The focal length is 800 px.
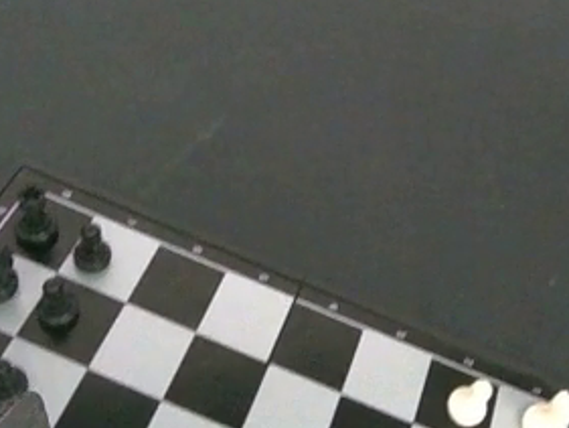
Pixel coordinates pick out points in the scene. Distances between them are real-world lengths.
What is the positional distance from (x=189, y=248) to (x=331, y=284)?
68mm

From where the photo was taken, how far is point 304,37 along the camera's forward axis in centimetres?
46.2

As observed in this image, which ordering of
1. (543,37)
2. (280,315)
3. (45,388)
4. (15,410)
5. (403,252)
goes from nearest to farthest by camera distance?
(15,410) → (45,388) → (280,315) → (403,252) → (543,37)

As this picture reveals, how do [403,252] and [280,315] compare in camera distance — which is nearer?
[280,315]

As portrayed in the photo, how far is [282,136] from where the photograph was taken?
417 millimetres

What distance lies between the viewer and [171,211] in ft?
1.248

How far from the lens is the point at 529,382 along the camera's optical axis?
0.342 m

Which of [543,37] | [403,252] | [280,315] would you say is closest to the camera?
[280,315]

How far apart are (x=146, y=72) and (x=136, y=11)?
0.156ft

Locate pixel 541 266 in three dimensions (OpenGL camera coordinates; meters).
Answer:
(0.130, -0.027, -0.397)

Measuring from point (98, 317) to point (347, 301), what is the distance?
106 millimetres

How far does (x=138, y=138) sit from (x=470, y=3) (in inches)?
9.51

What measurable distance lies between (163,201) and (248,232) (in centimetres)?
4.3

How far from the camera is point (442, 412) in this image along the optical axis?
328 millimetres

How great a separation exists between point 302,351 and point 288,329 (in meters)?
0.011

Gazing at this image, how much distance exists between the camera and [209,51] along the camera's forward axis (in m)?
0.443

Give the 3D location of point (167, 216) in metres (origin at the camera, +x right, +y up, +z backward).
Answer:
(-0.055, -0.001, -0.379)

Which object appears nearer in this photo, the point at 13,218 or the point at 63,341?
the point at 63,341

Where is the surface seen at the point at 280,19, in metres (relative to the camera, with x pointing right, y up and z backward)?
(-0.002, 0.115, -0.468)

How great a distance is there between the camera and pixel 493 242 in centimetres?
40.0

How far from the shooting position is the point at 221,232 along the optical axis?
1.241ft

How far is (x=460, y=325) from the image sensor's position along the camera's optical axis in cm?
37.1

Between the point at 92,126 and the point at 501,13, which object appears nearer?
the point at 92,126
